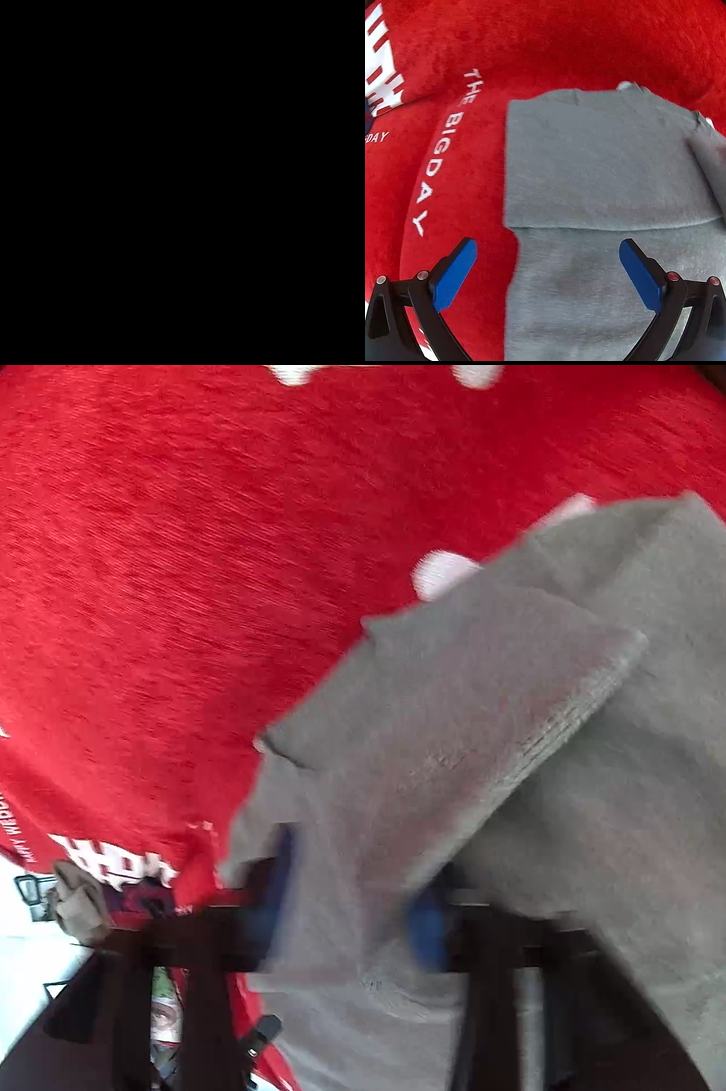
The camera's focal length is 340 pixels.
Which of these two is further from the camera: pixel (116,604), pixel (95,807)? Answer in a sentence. Pixel (95,807) is further away.
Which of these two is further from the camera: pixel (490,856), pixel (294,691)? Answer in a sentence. Pixel (294,691) is further away.
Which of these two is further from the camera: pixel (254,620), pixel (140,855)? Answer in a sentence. Pixel (140,855) is further away.
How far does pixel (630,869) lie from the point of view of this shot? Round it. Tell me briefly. Depth: 8 cm.
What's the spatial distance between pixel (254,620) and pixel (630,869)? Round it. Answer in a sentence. My estimate is 21 cm.
